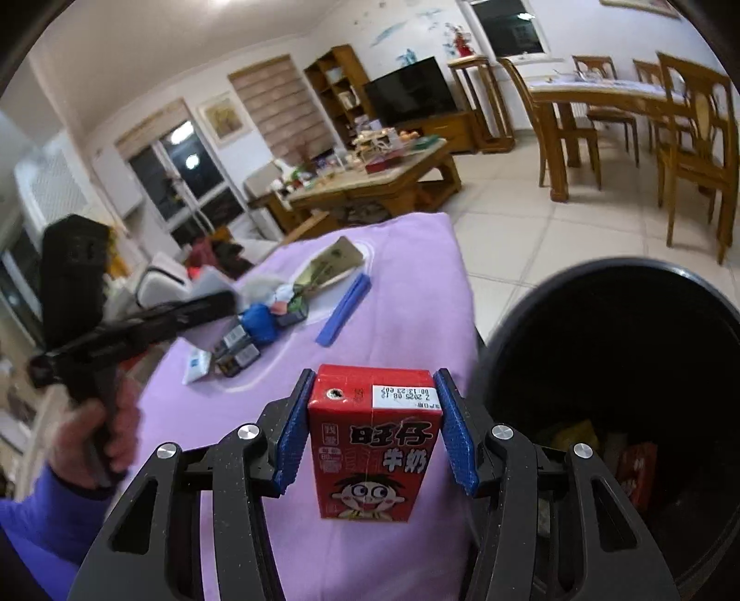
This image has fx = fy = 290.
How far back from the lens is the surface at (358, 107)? 328.3 centimetres
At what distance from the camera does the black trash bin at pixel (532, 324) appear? 21.2 centimetres
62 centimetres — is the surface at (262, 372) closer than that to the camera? yes
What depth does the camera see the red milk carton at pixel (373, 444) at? 11.1 centimetres
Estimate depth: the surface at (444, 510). 14.6 centimetres
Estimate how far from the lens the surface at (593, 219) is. 124.6 centimetres
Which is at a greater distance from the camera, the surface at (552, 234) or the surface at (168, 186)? the surface at (168, 186)
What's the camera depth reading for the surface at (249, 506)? 5.5 centimetres
